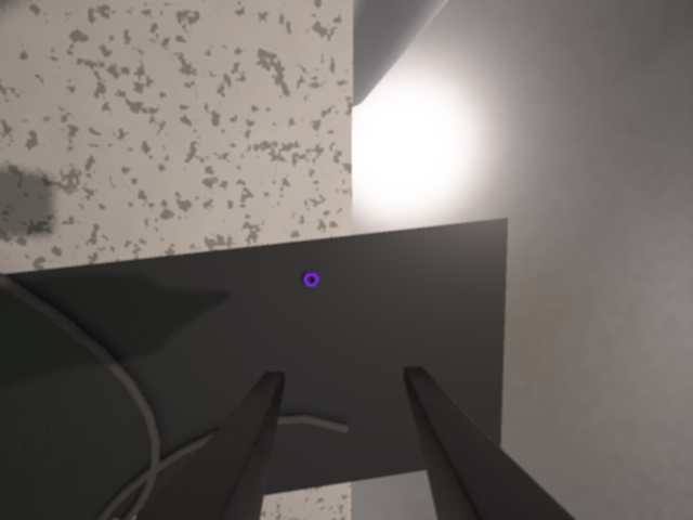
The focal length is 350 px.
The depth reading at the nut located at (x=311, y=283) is 0.260 metres.
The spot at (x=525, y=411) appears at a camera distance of 1.201 metres.
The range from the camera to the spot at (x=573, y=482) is 1.309 metres.
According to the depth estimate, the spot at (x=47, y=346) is 0.257 metres from the camera.
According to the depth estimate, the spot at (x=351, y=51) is 0.227 metres from the camera.
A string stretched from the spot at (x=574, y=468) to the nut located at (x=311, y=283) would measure 1.534 metres.
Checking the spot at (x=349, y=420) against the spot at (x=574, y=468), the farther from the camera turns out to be the spot at (x=574, y=468).
